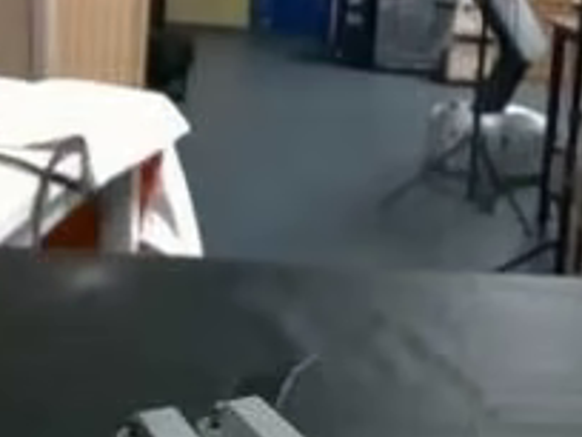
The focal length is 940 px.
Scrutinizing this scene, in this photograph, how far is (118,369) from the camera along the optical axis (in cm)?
50.8

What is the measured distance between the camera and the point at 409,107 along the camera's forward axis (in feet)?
17.015

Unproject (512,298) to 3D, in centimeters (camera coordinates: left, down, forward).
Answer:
(-14.3, 5.2, 59.4)

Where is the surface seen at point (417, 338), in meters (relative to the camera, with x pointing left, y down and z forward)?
(-0.074, 0.069, 0.542)

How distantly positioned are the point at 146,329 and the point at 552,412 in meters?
0.229

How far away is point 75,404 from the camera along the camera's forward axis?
47.8 cm

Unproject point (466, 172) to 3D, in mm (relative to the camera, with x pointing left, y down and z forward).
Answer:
(-725, -187, 3796)

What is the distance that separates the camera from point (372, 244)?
3.060 m

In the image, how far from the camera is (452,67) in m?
5.836

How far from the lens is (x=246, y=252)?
2.981 meters

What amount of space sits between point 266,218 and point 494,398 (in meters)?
2.823

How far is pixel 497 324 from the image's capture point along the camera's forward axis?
55.8 cm

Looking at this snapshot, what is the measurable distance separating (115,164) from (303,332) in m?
0.500

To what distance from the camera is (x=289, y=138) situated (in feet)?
14.366

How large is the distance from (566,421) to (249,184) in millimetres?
3230

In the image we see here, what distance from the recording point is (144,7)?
2606 millimetres
